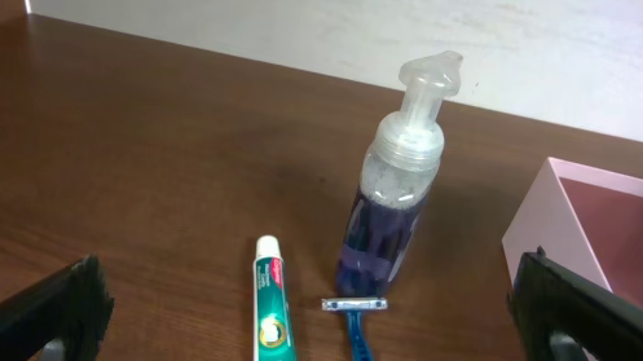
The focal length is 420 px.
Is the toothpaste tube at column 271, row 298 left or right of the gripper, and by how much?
From here, 1.1 inches to the left.
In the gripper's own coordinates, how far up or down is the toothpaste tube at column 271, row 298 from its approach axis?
Go 5.6 inches down.
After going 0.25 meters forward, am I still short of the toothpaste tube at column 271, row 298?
nope
